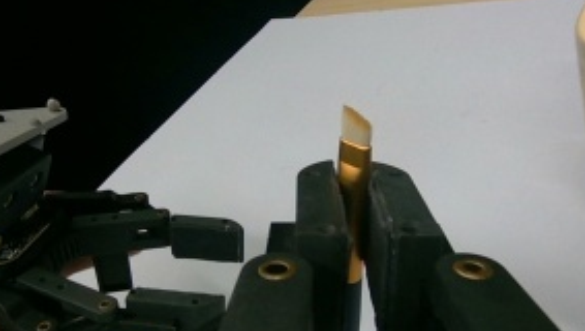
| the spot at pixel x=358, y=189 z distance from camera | 10.0 centimetres |
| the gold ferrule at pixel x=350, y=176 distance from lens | 10.0 centimetres |
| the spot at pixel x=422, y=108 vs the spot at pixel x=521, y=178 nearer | The spot at pixel x=521, y=178 |
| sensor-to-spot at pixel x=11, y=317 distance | 17.6 centimetres |
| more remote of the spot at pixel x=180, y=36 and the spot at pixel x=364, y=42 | The spot at pixel x=180, y=36 |
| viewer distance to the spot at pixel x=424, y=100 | 34.5 centimetres |
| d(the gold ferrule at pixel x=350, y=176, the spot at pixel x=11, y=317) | 15.4 centimetres |
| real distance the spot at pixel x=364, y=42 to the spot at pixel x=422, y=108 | 14.7 centimetres |
